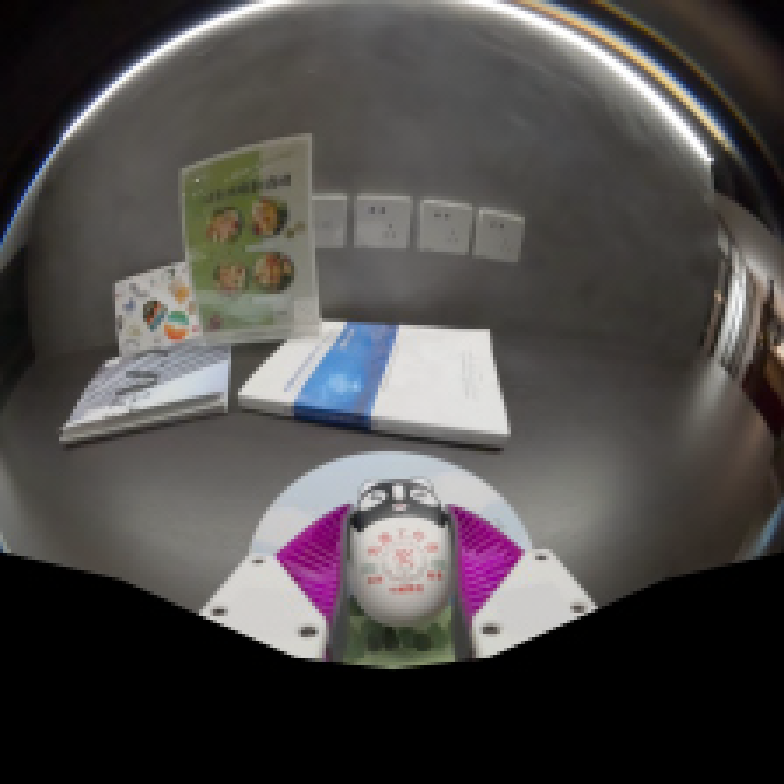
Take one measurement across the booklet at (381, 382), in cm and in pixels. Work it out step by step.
Physical size ≈ 30.0 cm
Opposite edges: (254, 375), (499, 389)
Size in pixels = √((499 − 254)² + (389 − 375)²) = 245 px
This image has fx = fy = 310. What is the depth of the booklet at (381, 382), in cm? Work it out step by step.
Distance = focal length × physical size / size in pixels = 310 × 30.0 / 245 = 38.0 cm
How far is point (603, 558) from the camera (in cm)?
18.7
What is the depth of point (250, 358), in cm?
42.8
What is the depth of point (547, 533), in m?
0.218
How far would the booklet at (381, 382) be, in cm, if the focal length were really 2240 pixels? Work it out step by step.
Distance = focal length × physical size / size in pixels = 2240 × 30.0 / 245 = 274.3 cm
